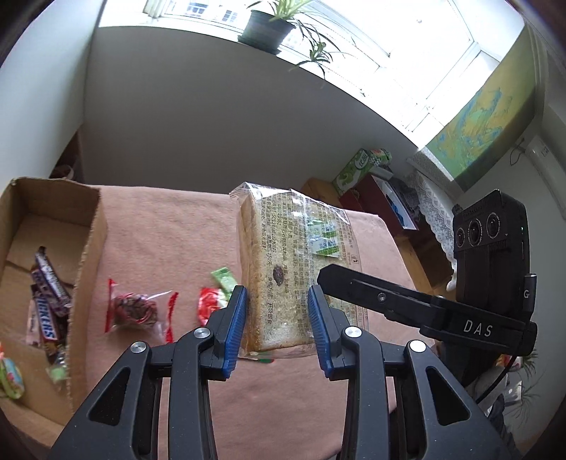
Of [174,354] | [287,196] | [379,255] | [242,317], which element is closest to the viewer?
[174,354]

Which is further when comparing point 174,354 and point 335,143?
point 335,143

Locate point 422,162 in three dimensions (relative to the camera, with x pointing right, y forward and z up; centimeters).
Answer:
(87.3, 106.7, 43.6)

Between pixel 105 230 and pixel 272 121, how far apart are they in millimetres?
639

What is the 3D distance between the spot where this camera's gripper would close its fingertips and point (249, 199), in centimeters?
5.9

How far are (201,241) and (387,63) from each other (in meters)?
1.848

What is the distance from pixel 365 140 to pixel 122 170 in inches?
39.41

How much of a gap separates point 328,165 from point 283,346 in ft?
3.102

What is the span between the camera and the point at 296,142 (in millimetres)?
784

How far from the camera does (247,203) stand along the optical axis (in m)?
0.132

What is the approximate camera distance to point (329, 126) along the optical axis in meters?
0.754

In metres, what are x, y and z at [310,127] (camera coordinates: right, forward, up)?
(0.115, 0.737, 0.397)

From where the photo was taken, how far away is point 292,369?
8.64 inches

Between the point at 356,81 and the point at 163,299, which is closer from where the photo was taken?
the point at 163,299

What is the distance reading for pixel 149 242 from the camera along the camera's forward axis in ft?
0.742

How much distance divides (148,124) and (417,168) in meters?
1.385

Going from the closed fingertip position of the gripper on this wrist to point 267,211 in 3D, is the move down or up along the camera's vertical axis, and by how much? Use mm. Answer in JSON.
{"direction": "up", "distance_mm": 49}

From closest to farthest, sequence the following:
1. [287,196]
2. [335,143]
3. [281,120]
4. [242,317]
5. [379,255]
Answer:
1. [242,317]
2. [287,196]
3. [379,255]
4. [281,120]
5. [335,143]

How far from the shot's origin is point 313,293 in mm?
109

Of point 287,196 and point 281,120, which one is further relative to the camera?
point 281,120

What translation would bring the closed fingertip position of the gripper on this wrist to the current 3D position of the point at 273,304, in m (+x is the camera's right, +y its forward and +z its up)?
(-0.003, -0.024, 0.000)

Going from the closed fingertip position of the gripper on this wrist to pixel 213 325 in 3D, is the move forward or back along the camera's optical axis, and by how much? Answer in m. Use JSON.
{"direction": "back", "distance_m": 0.047}

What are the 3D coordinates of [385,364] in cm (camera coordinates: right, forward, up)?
(3.9, 6.2, -4.7)

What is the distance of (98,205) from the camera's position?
0.153 meters

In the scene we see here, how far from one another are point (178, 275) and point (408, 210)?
1110 millimetres

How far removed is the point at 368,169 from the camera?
2.853 feet

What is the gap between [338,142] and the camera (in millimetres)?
835
